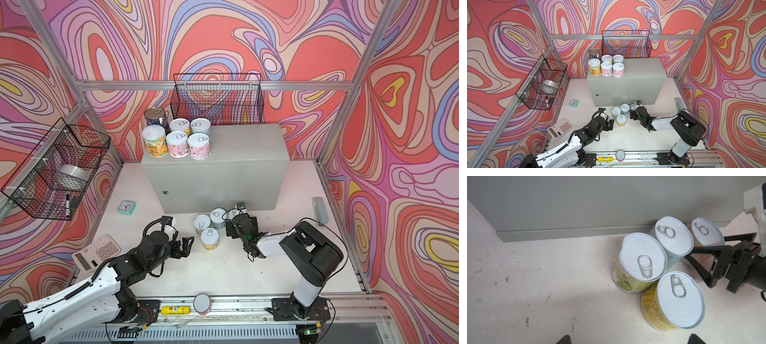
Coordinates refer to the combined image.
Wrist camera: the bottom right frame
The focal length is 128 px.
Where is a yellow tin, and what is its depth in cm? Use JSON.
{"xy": [680, 300], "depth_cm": 17.4}
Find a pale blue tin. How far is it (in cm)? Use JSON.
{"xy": [673, 235], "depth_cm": 21.9}
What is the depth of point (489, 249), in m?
0.185
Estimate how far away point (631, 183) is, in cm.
17.6
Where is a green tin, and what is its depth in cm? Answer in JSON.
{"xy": [643, 261], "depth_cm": 18.2}
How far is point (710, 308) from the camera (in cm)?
25.8
